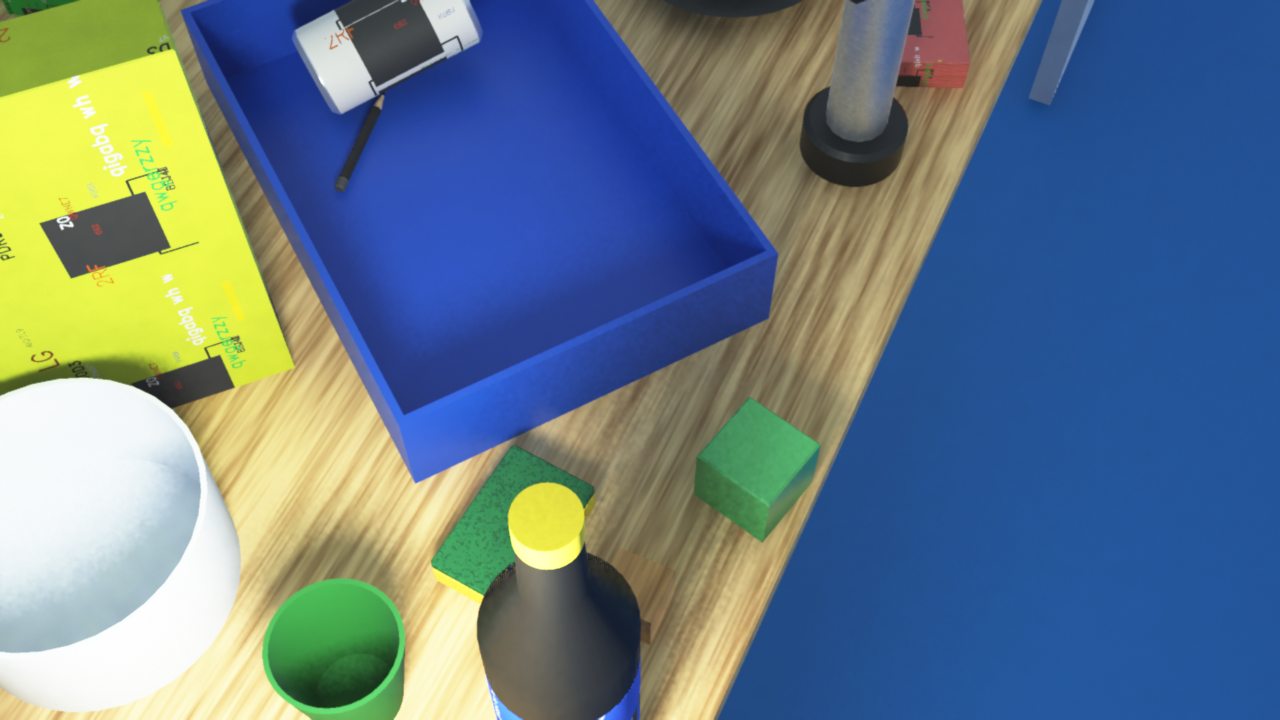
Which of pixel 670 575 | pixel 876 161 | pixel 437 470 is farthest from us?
pixel 876 161

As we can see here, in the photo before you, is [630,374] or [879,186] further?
[879,186]

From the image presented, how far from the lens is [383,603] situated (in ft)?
2.605

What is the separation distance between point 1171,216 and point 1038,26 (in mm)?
388

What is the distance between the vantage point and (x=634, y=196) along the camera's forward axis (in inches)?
40.74

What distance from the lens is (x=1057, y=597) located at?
1758mm

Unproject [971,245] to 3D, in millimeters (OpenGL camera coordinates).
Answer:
(460, 159, -2030)

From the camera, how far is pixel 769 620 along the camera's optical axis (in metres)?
1.741

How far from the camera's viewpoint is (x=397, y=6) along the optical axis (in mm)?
1018

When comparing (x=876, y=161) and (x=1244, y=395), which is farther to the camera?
(x=1244, y=395)

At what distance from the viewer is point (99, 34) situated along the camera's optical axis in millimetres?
713

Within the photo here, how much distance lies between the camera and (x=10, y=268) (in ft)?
2.577

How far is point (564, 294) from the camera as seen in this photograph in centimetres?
99.1

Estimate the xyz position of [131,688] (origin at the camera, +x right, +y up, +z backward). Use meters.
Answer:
(-0.289, -0.187, -0.830)

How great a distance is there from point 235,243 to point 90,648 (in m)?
0.237

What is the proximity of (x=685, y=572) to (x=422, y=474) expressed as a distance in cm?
17.5

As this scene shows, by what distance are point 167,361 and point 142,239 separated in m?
0.119
